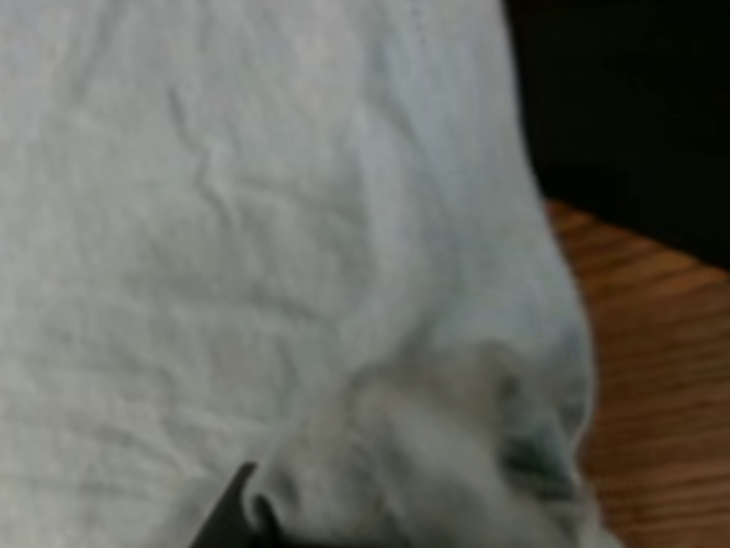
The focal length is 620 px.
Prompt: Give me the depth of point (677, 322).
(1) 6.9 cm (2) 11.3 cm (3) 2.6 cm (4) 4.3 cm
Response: (2)

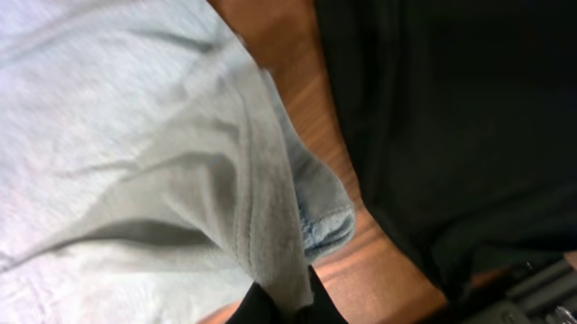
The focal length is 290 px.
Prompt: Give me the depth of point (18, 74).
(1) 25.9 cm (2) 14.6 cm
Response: (1)

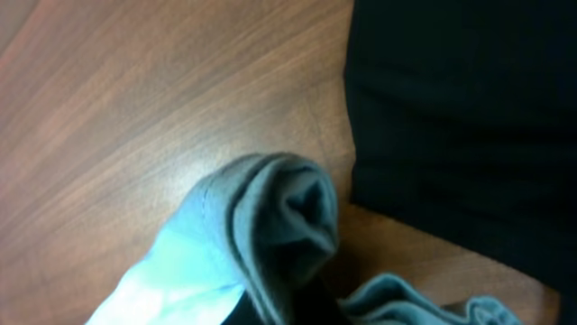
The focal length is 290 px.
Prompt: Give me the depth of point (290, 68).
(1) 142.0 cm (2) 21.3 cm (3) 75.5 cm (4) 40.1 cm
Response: (2)

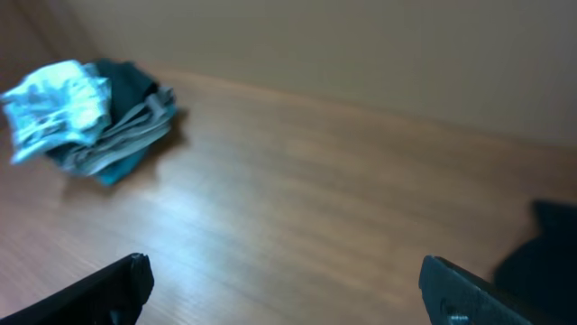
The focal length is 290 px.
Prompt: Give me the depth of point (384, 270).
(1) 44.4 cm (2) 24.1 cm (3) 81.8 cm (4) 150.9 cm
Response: (1)

